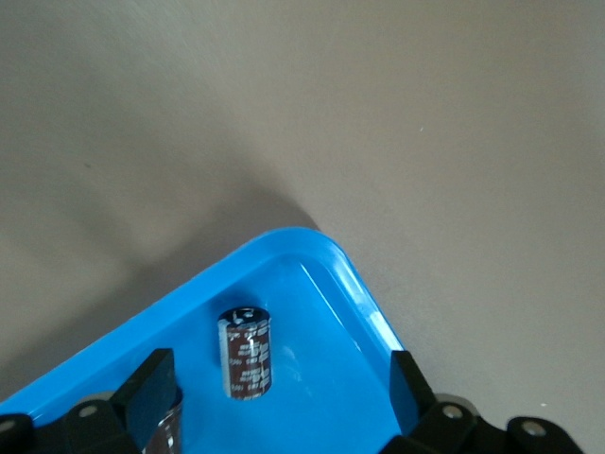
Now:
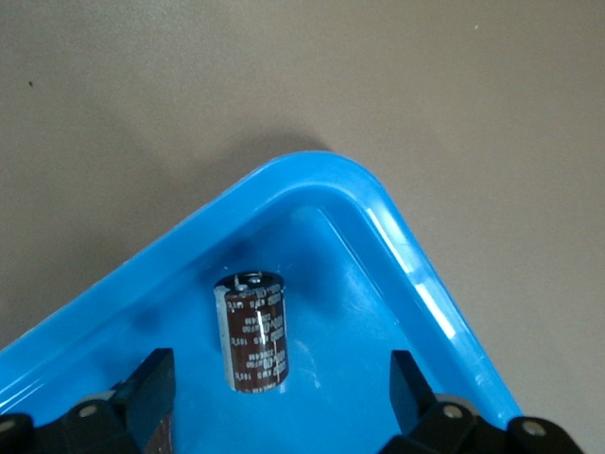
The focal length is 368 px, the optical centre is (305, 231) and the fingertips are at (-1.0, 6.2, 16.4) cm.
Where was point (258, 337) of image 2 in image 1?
[250, 359]
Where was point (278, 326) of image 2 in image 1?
[264, 351]
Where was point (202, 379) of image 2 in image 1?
[204, 388]
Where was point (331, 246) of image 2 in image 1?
[308, 290]
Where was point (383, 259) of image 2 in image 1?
[345, 303]
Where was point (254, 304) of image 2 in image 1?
[248, 334]
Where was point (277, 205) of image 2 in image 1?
[267, 263]
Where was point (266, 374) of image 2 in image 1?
[254, 386]
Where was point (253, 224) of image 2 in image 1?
[249, 275]
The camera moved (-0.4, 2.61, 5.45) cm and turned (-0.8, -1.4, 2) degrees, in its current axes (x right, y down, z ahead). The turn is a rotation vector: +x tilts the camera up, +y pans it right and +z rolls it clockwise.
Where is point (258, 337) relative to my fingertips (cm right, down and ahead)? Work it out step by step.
Match in image 1: (250, 359)
Lens distortion: small
Corrected for the turn = (250, 359) rotated by (0.8, 1.4, -2) degrees = (264, 355)
Shift in y = 355 − 337 = 18 px
Pixels from centre = 355 − 231 = 124 px
Depth = (focal length × move down − pixels from centre × move ahead) / shift = (368 × 2.61 − 124 × 5.45) / 18 = (960.48 − 675.8) / 18 = 284.68 / 18 = 15.8 cm
Right of the camera = (x − centre x) × depth / focal length = (258 − 305) × 15.8 / 368 = -2.0 cm
Down from the camera = (y − centre y) × depth / focal length = (337 − 231) × 15.8 / 368 = 4.6 cm
From the fingertips = (right, down, depth) − fingertips = (-2.0, 4.6, 15.8) − (-1.0, 6.2, 16.4) = (-1.0, -1.6, -0.6) cm
Is that point where the fingertips would close? maybe
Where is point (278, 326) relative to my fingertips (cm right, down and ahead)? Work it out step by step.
Match in image 1: (264, 351)
Lens distortion: small
Corrected for the turn = (264, 351) rotated by (0.8, 1.4, -2) degrees = (277, 346)
Shift in y = 346 − 326 = 20 px
Pixels from centre = 346 − 231 = 115 px
Depth = (focal length × move down − pixels from centre × move ahead) / shift = (368 × 2.61 − 115 × 5.45) / 20 = (960.48 − 626.75) / 20 = 333.73 / 20 = 16.7 cm
Right of the camera = (x − centre x) × depth / focal length = (278 − 305) × 16.7 / 368 = -1.2 cm
Down from the camera = (y − centre y) × depth / focal length = (326 − 231) × 16.7 / 368 = 4.3 cm
From the fingertips = (right, down, depth) − fingertips = (-1.2, 4.3, 16.7) − (-1.0, 6.2, 16.4) = (-0.2, -1.9, 0.3) cm
Is that point where the fingertips would close? no
